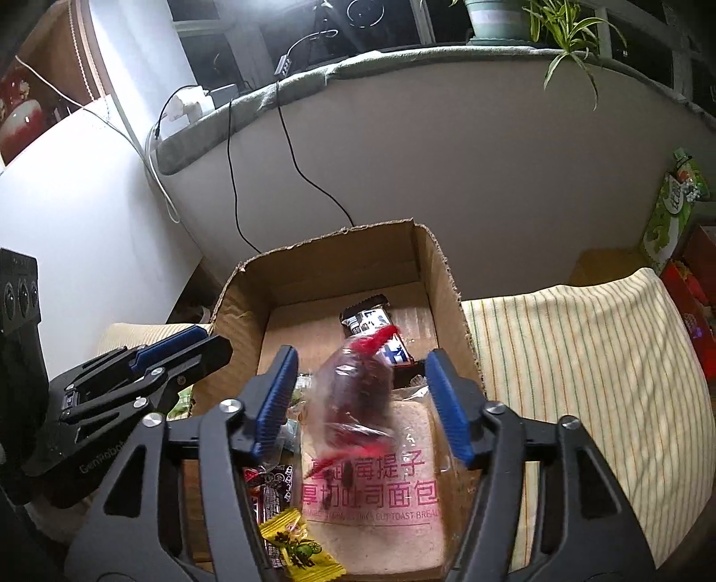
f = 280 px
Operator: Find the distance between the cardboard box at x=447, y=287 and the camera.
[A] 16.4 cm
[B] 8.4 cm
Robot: [A]
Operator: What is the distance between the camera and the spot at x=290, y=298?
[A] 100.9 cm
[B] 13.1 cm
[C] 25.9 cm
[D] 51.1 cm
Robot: [C]
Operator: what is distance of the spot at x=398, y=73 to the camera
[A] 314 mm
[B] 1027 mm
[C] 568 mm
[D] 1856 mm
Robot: [A]
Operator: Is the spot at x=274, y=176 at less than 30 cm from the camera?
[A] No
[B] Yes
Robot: [A]
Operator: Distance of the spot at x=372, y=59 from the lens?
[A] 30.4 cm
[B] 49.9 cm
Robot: [A]
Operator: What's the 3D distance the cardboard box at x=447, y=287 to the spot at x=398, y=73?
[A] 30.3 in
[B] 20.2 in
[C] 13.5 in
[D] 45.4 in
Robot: [C]
